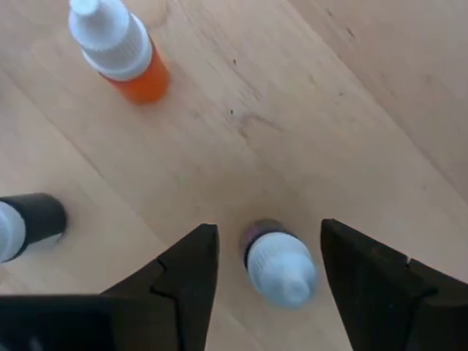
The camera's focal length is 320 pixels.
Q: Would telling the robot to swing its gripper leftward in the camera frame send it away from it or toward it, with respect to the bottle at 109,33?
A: toward it
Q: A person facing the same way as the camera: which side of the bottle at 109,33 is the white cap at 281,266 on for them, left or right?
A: right
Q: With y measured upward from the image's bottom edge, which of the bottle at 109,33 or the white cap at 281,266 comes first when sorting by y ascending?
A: the white cap
